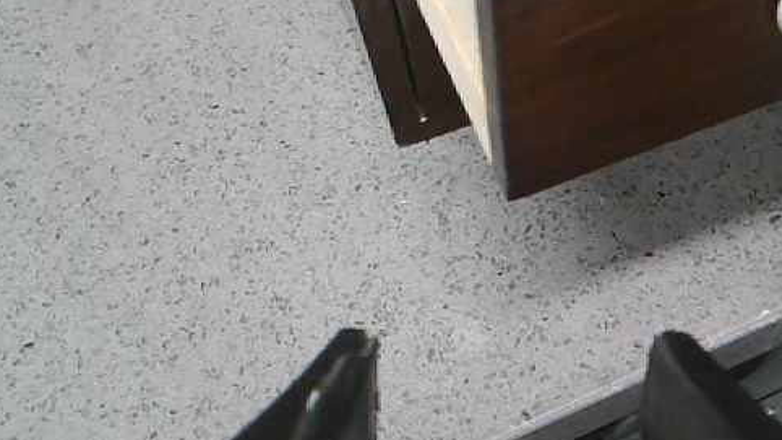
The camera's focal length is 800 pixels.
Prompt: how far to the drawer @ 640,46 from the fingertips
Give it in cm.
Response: approximately 6.3 cm

